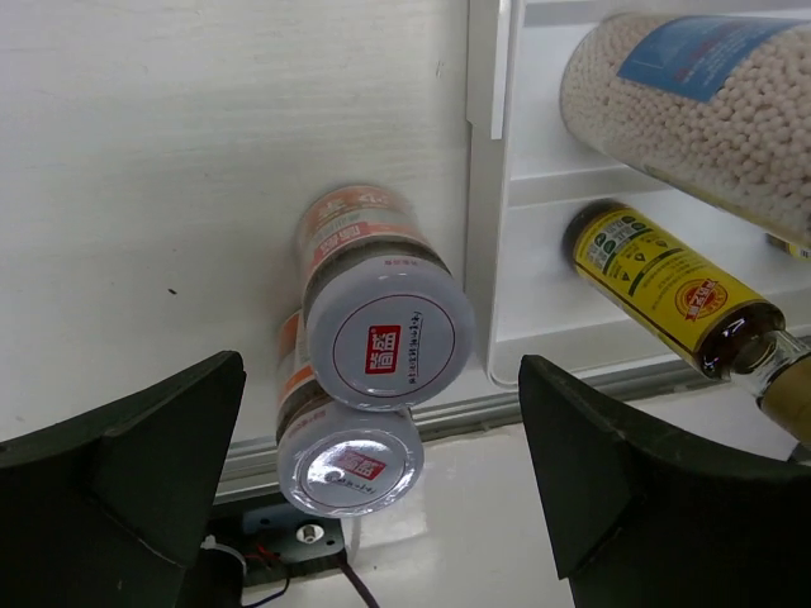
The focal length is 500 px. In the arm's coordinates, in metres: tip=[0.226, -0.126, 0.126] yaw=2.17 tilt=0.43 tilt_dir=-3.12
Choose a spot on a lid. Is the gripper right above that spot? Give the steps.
Lid: at (389, 323)
Going straight down, the gripper lands at: (364, 325)
Gap right in the picture ≈ 0.009 m
Gap up in the picture ≈ -0.001 m
Picture right, in the arm's axes = (cos(yaw), sin(yaw)) = (cos(2.17), sin(2.17)) = (-0.564, 0.826)
Picture up, in the arm's axes = (-sin(yaw), cos(yaw)) = (-0.826, -0.564)
Move = gap right × picture right + gap up × picture up = 0.009 × (-0.564, 0.826) + (-0.001) × (-0.826, -0.564) = (-0.004, 0.008) m
Goal = tip + move = (0.226, -0.126) + (-0.004, 0.008) = (0.222, -0.118) m
Length of the move = √((-0.004)² + 0.008²) = 0.009 m
Lined up (within 0.02 m)? 0.009 < 0.02, so yes
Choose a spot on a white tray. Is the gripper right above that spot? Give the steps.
White tray: at (534, 176)
Going straight down, the gripper lands at: (364, 325)
Gap right in the picture ≈ 0.103 m
Gap up in the picture ≈ 0.021 m
Picture right, in the arm's axes = (cos(yaw), sin(yaw)) = (cos(2.17), sin(2.17)) = (-0.564, 0.826)
Picture up, in the arm's axes = (-sin(yaw), cos(yaw)) = (-0.826, -0.564)
Move = gap right × picture right + gap up × picture up = 0.103 × (-0.564, 0.826) + 0.021 × (-0.826, -0.564) = (-0.075, 0.073) m
Goal = tip + move = (0.226, -0.126) + (-0.075, 0.073) = (0.151, -0.053) m
Length of the move = √((-0.075)² + 0.073²) = 0.105 m
Lined up (within 0.02 m)? 0.105 ≥ 0.02, so no
